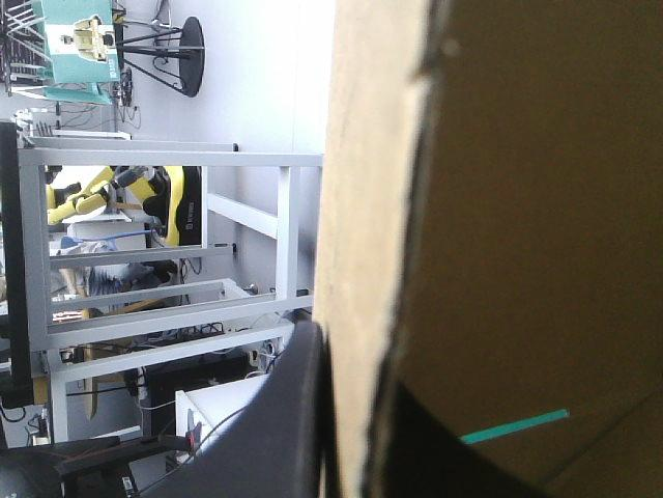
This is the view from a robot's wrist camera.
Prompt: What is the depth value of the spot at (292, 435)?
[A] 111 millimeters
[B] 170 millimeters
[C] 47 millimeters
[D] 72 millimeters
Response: D

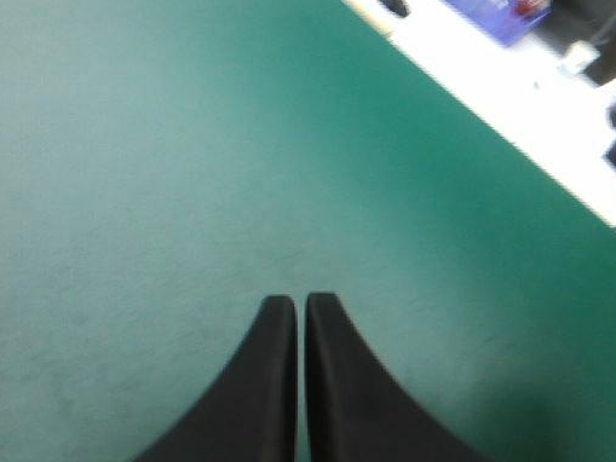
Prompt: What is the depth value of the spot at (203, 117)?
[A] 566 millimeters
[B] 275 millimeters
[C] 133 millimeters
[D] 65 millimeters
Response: A

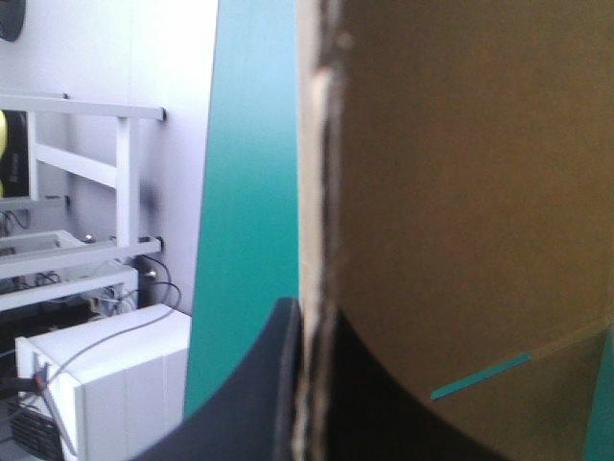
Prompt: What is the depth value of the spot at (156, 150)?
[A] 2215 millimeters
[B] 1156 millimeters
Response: A

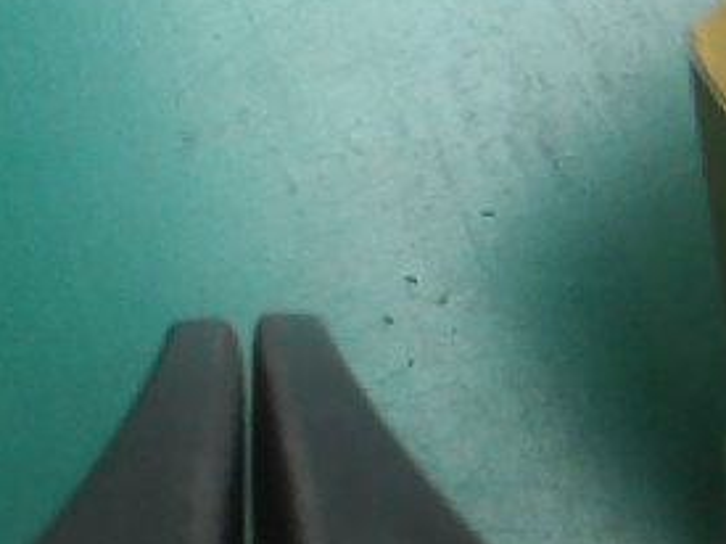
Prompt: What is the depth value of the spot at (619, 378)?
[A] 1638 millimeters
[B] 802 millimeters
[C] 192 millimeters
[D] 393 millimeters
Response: D

